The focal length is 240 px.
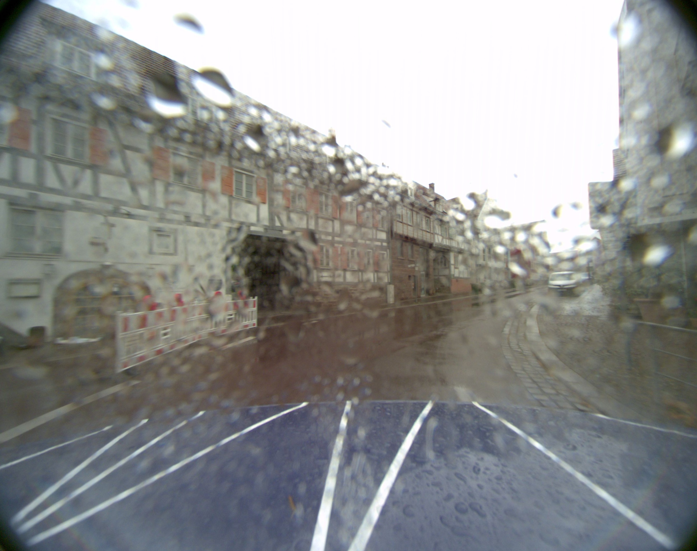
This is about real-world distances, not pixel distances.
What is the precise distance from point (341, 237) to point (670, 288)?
11.7m

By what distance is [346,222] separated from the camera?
13.9m

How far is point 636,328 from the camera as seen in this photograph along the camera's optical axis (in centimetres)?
606

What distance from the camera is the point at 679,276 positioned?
6055 mm

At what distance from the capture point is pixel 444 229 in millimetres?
22904

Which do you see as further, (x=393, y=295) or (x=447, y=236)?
(x=447, y=236)

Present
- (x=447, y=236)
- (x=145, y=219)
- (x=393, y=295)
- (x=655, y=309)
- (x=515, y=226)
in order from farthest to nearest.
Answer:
1. (x=515, y=226)
2. (x=447, y=236)
3. (x=393, y=295)
4. (x=145, y=219)
5. (x=655, y=309)

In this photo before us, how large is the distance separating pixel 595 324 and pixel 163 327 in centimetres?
1082

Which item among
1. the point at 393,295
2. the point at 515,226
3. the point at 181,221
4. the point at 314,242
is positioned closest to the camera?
the point at 181,221

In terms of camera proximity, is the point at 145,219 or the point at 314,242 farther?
the point at 314,242

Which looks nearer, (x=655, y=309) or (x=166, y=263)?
(x=655, y=309)

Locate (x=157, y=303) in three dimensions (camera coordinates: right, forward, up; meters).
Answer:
(-6.39, 8.14, -0.82)

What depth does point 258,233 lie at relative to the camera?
10.5 metres

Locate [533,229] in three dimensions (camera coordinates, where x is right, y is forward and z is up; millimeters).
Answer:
(41682, 55451, 11060)

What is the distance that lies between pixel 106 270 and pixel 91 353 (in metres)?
2.40

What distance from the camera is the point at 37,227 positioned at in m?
6.65

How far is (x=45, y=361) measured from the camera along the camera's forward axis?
532cm

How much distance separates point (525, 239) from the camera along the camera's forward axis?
163 feet

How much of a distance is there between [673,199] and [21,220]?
17422 mm

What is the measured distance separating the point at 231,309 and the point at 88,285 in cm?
421

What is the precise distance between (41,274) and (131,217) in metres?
2.54

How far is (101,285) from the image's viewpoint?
7.26 metres

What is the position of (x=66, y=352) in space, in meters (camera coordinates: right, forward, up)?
(-7.67, 6.62, -2.01)
